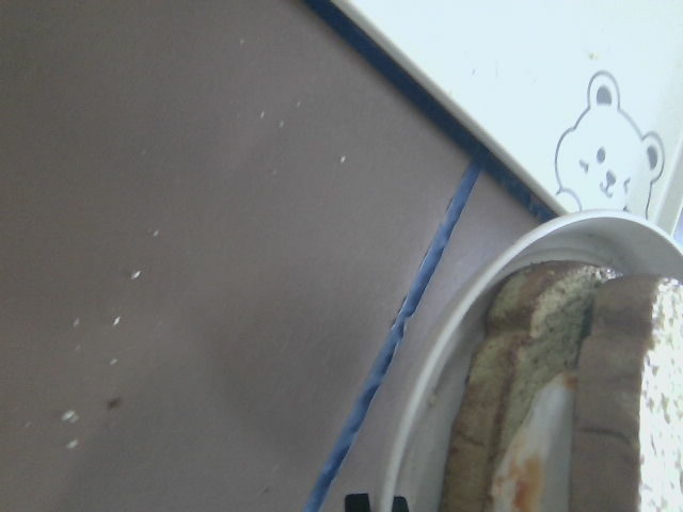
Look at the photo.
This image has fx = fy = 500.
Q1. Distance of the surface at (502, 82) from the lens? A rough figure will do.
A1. I'd estimate 29 centimetres.

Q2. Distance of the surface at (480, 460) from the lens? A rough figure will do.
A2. I'd estimate 16 centimetres.

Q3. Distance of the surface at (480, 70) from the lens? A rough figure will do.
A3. I'd estimate 28 centimetres.

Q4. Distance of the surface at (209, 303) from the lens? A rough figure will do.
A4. I'd estimate 22 centimetres.

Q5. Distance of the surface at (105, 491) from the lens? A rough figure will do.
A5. I'd estimate 20 centimetres.

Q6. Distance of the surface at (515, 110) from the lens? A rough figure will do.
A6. I'd estimate 30 centimetres.

